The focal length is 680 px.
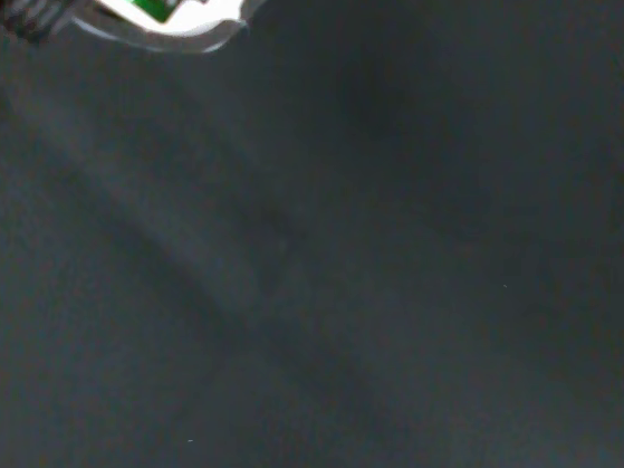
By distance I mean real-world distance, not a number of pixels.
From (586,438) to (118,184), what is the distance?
0.452 m

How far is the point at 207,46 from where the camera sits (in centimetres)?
39.6

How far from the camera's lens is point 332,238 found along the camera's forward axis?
433 mm

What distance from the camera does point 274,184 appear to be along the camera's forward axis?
41.0cm

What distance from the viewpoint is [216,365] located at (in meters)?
0.369

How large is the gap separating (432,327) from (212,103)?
21.9cm

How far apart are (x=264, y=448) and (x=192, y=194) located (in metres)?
0.146

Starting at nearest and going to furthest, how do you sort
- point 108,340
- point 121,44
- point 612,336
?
point 108,340
point 121,44
point 612,336

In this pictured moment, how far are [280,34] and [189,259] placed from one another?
0.524ft

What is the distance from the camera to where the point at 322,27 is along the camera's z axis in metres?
0.454

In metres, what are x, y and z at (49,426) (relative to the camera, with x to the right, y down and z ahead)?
(-0.118, 0.087, 0.312)

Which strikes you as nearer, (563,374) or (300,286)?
(300,286)

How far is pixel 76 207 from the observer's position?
0.334m

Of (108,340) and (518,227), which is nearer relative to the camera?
(108,340)

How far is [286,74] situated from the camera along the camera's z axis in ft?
1.408

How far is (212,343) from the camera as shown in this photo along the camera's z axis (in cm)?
36.9

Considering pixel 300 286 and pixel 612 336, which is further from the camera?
pixel 612 336

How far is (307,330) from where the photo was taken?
41.0 centimetres

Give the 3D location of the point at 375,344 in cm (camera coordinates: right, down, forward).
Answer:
(4.2, 7.2, 44.4)

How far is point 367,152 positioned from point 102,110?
18.4cm

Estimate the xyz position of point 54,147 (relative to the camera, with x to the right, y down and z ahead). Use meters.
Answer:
(-0.123, -0.041, 0.332)

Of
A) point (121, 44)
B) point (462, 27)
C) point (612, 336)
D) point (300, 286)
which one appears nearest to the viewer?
point (121, 44)

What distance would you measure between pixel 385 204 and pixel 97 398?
229 mm
